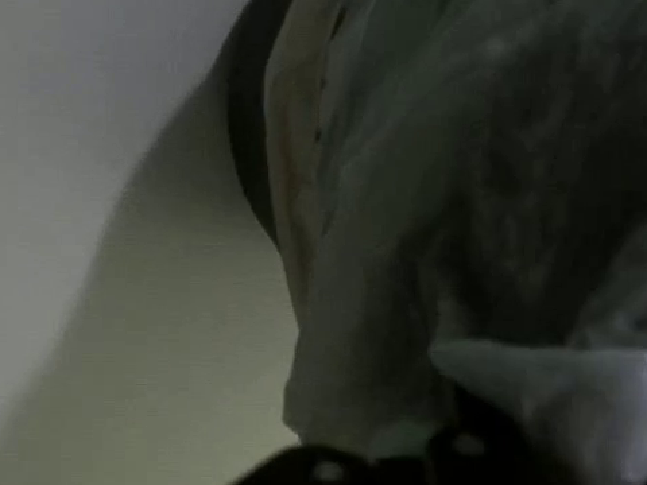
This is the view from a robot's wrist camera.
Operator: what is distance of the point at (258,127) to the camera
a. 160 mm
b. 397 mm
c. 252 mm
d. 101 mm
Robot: b
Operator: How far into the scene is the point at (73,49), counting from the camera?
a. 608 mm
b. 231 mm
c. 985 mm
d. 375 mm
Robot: d
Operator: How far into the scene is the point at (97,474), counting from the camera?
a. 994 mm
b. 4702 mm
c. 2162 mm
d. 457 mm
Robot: d
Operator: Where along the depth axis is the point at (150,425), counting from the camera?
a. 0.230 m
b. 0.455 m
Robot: b
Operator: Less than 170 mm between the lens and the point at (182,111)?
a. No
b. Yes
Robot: a
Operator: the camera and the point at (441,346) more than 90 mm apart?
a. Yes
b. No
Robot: a
